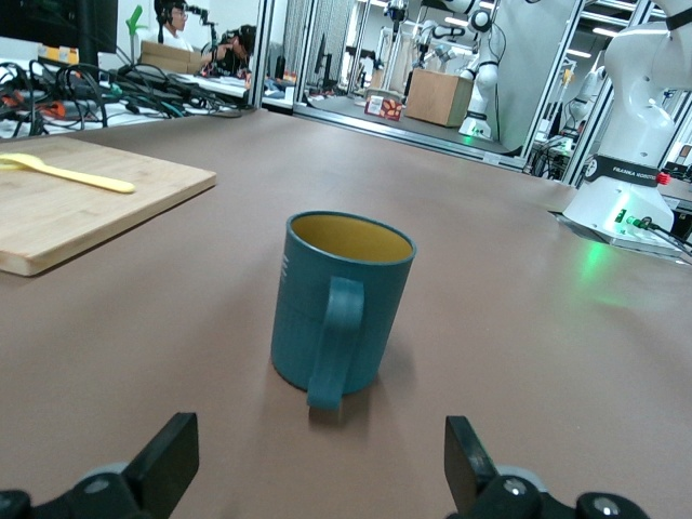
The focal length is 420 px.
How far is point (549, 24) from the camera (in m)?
2.094
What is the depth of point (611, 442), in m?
0.275
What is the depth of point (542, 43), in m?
2.162
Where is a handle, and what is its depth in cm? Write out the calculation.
Location: (340, 329)
Opposite edges: (323, 408), (350, 280)
Size in pixels = sqrt((350 - 323)^2 + (408 - 280)^2) = 131 px
Real size ≈ 7.3 cm
Distance from the camera = focal length * real size / size in pixels = 420 * 7.3 / 131 = 23.4 cm
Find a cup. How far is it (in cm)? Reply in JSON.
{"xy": [347, 262], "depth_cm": 22.5}
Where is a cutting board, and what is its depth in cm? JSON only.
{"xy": [54, 218], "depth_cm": 36.3}
